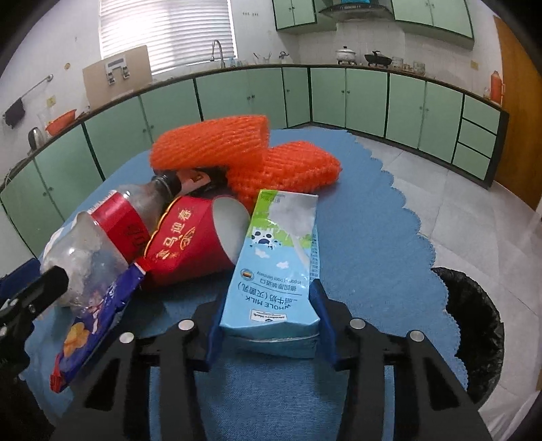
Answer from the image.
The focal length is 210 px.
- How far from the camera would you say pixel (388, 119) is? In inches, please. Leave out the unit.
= 60.9
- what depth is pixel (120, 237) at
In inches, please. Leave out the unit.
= 4.8
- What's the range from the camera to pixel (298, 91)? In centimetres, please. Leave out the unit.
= 188.6
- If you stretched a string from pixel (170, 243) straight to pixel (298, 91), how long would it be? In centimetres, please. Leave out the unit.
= 234.7
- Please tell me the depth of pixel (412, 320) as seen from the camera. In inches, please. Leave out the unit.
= 4.1
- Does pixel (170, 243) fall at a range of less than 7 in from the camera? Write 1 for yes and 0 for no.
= 1
